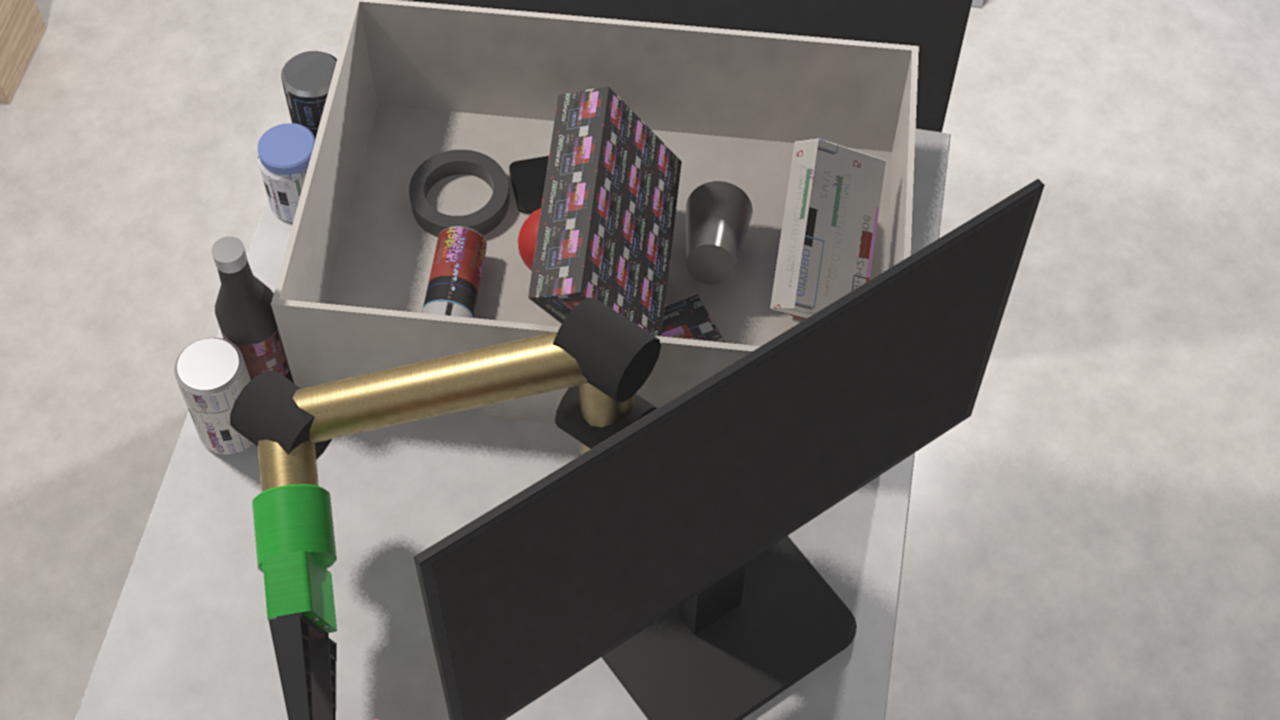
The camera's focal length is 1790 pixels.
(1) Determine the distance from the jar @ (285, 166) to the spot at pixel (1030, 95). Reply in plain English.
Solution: Straight-line distance, the jar @ (285, 166) to the spot at pixel (1030, 95): 1.74 meters.
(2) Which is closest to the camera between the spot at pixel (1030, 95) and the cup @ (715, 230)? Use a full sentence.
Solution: Of the spot at pixel (1030, 95) and the cup @ (715, 230), the shallower in depth is the cup @ (715, 230).
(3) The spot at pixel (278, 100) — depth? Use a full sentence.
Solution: The camera's distance to the spot at pixel (278, 100) comes out to 3.19 meters.
